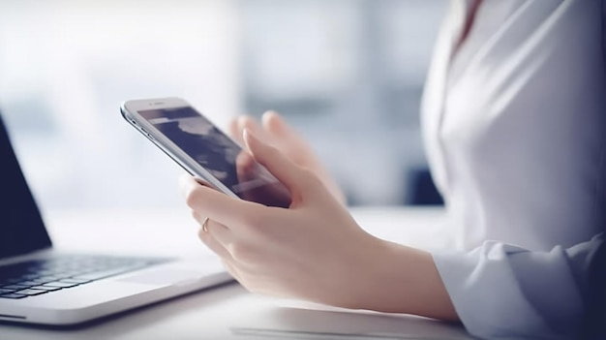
How far is the smartphone from me, looking through this camera (inches)? -> 25.7
